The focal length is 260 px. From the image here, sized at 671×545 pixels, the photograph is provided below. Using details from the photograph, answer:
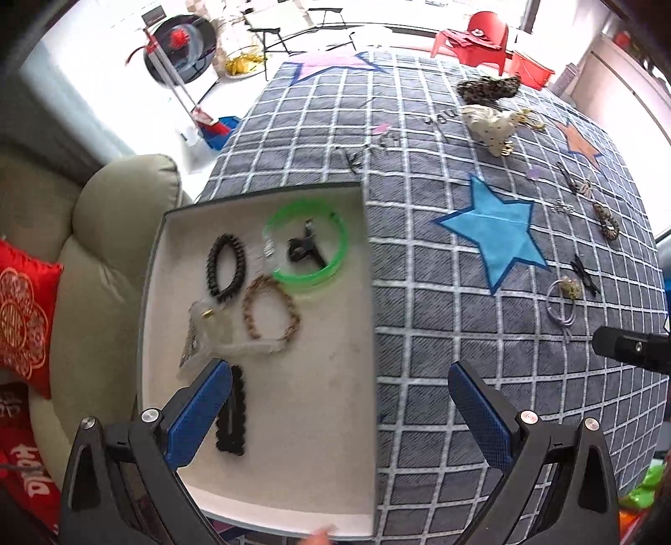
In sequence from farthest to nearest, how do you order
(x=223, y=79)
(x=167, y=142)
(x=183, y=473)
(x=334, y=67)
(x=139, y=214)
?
(x=223, y=79) → (x=167, y=142) → (x=139, y=214) → (x=334, y=67) → (x=183, y=473)

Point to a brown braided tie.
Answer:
(289, 306)

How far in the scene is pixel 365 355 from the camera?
0.198 m

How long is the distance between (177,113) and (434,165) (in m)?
1.237

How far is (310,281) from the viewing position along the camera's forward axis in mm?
209

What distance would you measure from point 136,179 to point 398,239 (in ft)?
1.642

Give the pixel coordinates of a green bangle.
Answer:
(336, 268)

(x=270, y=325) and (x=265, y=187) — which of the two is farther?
(x=265, y=187)

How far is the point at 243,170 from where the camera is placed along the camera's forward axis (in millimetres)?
268

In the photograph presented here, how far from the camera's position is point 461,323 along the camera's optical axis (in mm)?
200

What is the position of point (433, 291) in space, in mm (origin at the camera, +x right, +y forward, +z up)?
(80, 209, -4)

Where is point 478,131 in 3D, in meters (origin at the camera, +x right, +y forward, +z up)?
(0.162, 0.227, 0.179)

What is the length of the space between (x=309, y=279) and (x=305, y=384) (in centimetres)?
8.4

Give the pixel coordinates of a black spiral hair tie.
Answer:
(214,268)

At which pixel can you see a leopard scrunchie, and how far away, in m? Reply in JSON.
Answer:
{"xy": [487, 88], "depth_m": 0.239}

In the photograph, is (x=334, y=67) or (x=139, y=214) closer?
(x=334, y=67)

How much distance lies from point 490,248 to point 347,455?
0.225m

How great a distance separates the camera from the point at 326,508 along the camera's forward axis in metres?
0.163

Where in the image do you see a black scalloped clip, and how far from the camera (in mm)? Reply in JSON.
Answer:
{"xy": [231, 419], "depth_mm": 185}

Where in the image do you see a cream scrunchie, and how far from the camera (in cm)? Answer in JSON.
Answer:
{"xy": [491, 124], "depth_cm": 21.6}

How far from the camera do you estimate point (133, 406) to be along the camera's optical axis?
0.402m

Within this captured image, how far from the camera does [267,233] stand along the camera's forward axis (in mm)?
225

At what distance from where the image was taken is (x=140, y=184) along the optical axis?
0.361 meters
